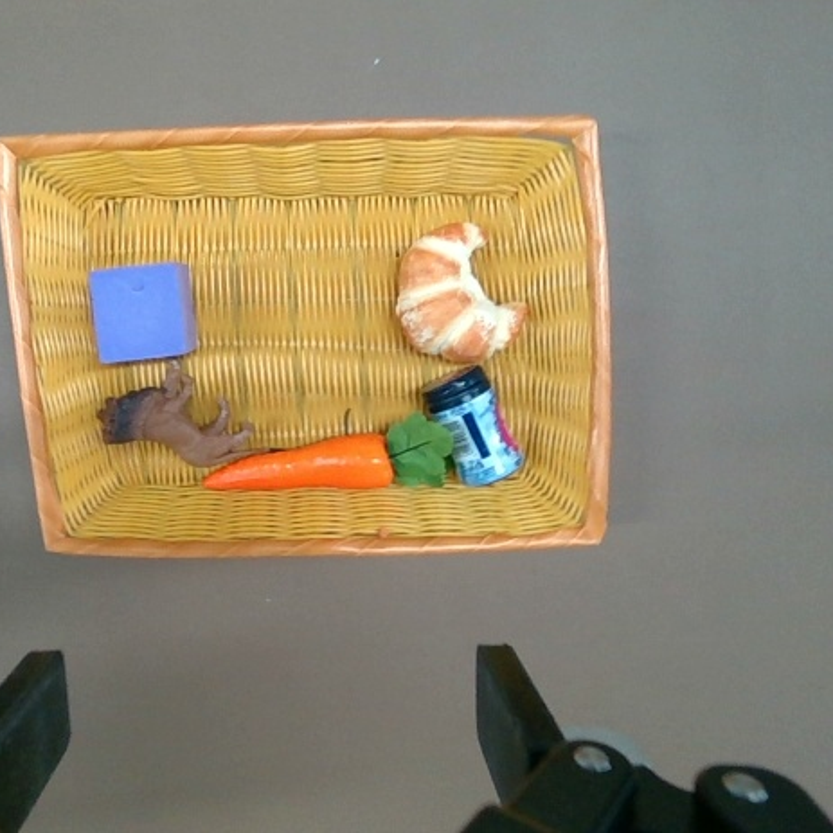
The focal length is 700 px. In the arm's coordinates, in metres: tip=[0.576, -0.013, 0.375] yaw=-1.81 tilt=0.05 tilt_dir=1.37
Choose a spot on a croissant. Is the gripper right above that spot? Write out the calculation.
Croissant: pixel (450, 321)
Going straight down, the gripper lands at: (327, 425)
Gap right in the image ≈ 0.087 m
Gap up in the image ≈ 0.079 m
Image right, in the arm's axes = (cos(yaw), sin(yaw)) = (cos(-1.81), sin(-1.81)) = (-0.237, -0.972)
Image up, in the arm's axes = (-sin(yaw), cos(yaw)) = (0.972, -0.237)
Move = gap right * image right + gap up * image up = 0.087 * (-0.237, -0.972) + 0.079 * (0.972, -0.237) = (0.056, -0.103) m
Goal = tip + move = (0.576, -0.013) + (0.056, -0.103) = (0.632, -0.116) m
Length of the move = sqrt(0.056^2 + (-0.103)^2) = 0.117 m
Lined up (within 0.02 m)? 0.117 >= 0.02, so no
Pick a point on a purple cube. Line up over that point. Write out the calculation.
Purple cube: pixel (143, 303)
Going straight down, the gripper lands at: (327, 425)
Gap right in the image ≈ -0.120 m
Gap up in the image ≈ 0.092 m
Image right, in the arm's axes = (cos(yaw), sin(yaw)) = (cos(-1.81), sin(-1.81)) = (-0.237, -0.972)
Image up, in the arm's axes = (-sin(yaw), cos(yaw)) = (0.972, -0.237)
Move = gap right * image right + gap up * image up = -0.120 * (-0.237, -0.972) + 0.092 * (0.972, -0.237) = (0.118, 0.095) m
Goal = tip + move = (0.576, -0.013) + (0.118, 0.095) = (0.694, 0.082) m
Length of the move = sqrt(0.118^2 + 0.095^2) = 0.151 m
Already lined up (within 0.02 m)? 0.151 >= 0.02, so no
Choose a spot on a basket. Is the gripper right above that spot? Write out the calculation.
Basket: pixel (294, 220)
Going straight down, the gripper lands at: (327, 425)
Gap right in the image ≈ -0.023 m
Gap up in the image ≈ 0.153 m
Image right, in the arm's axes = (cos(yaw), sin(yaw)) = (cos(-1.81), sin(-1.81)) = (-0.237, -0.972)
Image up, in the arm's axes = (-sin(yaw), cos(yaw)) = (0.972, -0.237)
Move = gap right * image right + gap up * image up = -0.023 * (-0.237, -0.972) + 0.153 * (0.972, -0.237) = (0.154, -0.014) m
Goal = tip + move = (0.576, -0.013) + (0.154, -0.014) = (0.730, -0.027) m
Length of the move = sqrt(0.154^2 + (-0.014)^2) = 0.155 m
Lined up (within 0.02 m)? 0.155 >= 0.02, so no
